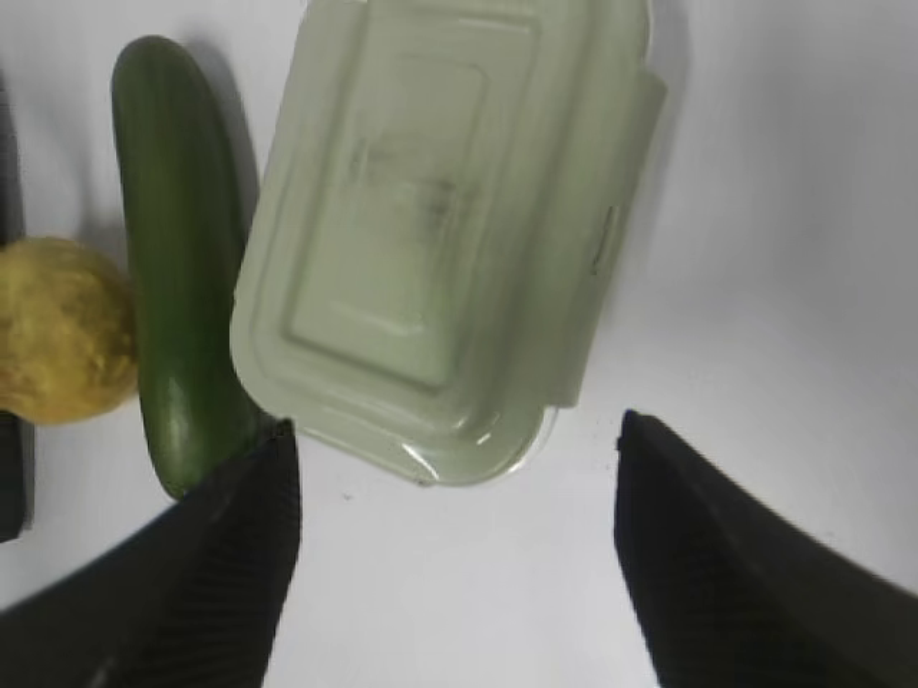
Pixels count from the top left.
Q: TCP to the lunch box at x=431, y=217, side/vertical/depth components? Measure in meters. Just the number. Use signs: + is right and up and forward.
A: -0.005, +0.020, +0.084
Q: Quick check: fingertips to the cucumber, along the approach axis, how far? Measure in meters. Just the number.
A: 0.147
Q: Estimate how far the cucumber sits to the left or right of the gripper tips. Measure in meters. Just the number. Positive means right.
A: -0.098
